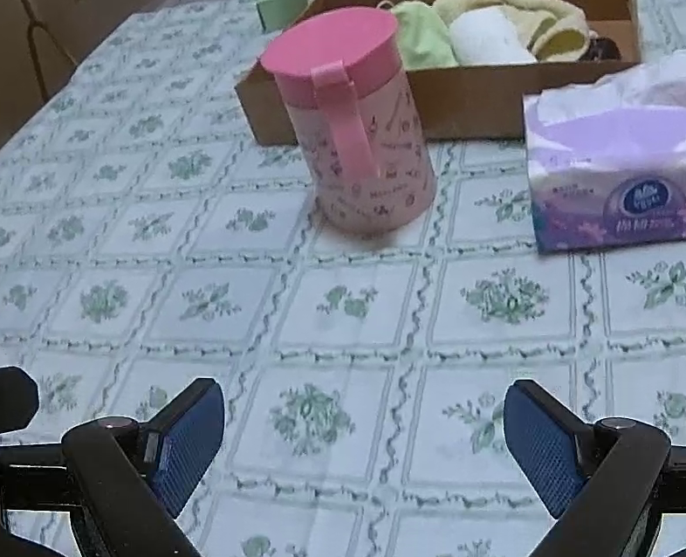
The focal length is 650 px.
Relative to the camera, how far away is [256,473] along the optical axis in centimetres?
34.2

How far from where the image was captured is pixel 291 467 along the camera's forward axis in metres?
0.340

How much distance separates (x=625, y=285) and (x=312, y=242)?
8.74 inches

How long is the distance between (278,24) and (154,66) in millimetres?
177

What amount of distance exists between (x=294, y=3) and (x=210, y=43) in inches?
5.12

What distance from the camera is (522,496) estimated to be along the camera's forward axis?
0.289m

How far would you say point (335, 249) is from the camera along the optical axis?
0.460 meters

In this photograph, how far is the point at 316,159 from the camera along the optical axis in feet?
1.423

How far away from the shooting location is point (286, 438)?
35.4 cm

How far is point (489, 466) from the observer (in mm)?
306

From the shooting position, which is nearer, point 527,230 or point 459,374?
point 459,374

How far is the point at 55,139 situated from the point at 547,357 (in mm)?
647

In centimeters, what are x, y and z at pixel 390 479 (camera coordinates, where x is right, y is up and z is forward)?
(2.3, -10.2, 31.8)

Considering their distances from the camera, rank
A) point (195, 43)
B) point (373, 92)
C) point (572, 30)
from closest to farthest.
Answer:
point (373, 92)
point (572, 30)
point (195, 43)

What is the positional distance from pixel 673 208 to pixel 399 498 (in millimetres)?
223

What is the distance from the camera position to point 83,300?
1.616ft

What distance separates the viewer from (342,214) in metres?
0.460

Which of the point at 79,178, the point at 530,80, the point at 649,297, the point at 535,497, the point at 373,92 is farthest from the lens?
the point at 79,178

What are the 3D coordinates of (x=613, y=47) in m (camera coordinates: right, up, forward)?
(0.223, 0.188, 0.480)

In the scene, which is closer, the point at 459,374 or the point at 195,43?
the point at 459,374

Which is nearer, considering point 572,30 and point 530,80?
point 530,80

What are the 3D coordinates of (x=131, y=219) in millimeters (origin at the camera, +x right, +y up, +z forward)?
(-189, 51, 558)

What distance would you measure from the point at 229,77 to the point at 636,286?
1.763 ft
